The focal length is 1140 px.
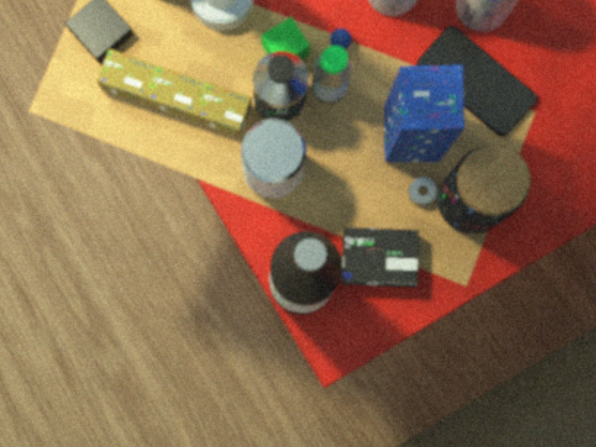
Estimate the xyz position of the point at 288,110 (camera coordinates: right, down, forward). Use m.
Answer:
(-0.012, -0.133, 1.341)

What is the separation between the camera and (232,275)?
212.7 centimetres

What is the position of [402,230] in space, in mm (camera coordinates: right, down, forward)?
(123, 8, 1364)

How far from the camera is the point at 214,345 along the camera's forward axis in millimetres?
2107

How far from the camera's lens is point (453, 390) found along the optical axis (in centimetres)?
210.7

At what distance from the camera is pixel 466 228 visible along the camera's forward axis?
135.5 cm

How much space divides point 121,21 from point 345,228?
1.230 feet

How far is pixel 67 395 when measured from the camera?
2.086 metres

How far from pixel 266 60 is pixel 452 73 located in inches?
8.37

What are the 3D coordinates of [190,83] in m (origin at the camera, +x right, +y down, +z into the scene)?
(-0.129, -0.168, 1.371)

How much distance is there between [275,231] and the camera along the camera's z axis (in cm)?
138.9

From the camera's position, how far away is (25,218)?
6.995 feet

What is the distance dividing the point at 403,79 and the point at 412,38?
0.208 meters

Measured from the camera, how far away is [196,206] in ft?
7.034

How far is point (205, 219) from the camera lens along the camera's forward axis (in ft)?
7.023
